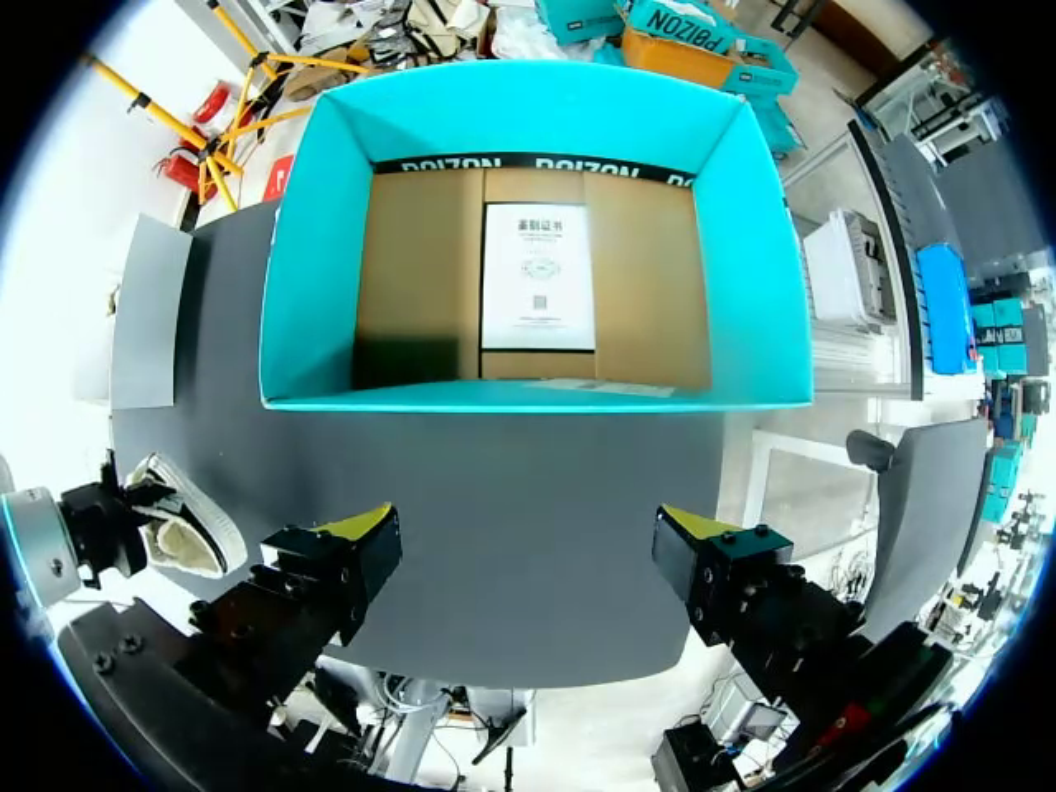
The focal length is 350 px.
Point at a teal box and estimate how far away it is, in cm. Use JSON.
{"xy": [315, 248], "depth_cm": 24.4}
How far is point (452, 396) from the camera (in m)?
0.223
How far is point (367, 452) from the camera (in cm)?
34.7
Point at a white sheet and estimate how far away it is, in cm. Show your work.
Pixel: (537, 274)
Edges: (482, 278), (591, 278)
Span in the image = 591 − 482 = 109 px
Physical span ≈ 11.3 cm
Distance from the camera = focal length × physical span ÷ span in the image = 350 × 11.3 ÷ 109 = 36.3 cm
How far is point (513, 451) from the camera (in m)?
0.350
